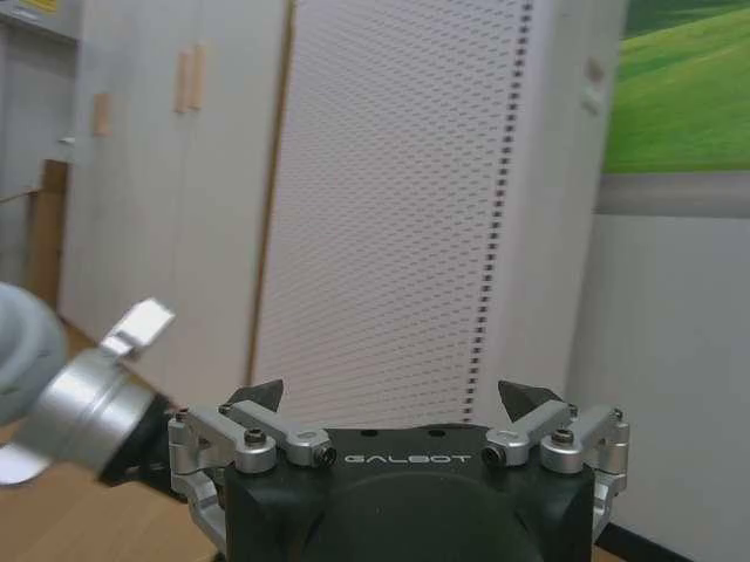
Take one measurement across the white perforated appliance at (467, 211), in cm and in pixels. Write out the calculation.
True size ≈ 55.6 cm
Edges: (277, 188), (589, 227)
Size in the image = √((589 - 277)² + (227 - 188)²) = 314 px
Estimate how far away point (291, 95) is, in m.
0.867
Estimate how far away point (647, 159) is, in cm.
86.2
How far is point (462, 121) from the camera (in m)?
0.606
